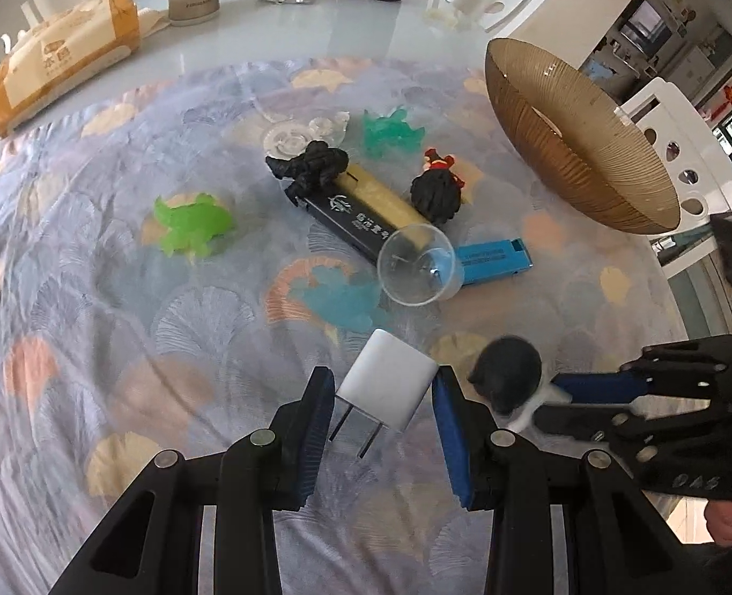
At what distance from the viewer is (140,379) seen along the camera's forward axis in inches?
5.30

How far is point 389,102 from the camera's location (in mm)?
252

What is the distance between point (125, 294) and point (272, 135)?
135 millimetres

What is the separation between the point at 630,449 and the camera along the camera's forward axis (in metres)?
0.091

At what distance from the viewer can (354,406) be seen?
103 millimetres

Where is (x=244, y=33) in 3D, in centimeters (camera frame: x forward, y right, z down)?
(26.2, -14.1, -29.3)

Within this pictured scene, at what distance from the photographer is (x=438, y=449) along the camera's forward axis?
15.9 centimetres

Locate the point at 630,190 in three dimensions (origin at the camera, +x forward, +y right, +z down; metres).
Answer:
(0.284, 0.315, -0.126)

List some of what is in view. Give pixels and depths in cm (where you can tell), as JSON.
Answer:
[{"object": "white plug", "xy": [387, 393], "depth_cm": 10.5}, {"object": "cloth", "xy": [89, 308]}]

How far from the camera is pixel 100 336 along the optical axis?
0.134 m

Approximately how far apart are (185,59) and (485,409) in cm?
37.2

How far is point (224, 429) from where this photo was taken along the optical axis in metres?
0.138

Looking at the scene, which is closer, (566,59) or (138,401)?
(138,401)

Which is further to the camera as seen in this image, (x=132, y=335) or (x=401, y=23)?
(x=401, y=23)

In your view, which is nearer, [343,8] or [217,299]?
[217,299]

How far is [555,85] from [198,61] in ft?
1.335

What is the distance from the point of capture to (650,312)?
0.803ft

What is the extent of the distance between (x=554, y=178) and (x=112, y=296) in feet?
1.025
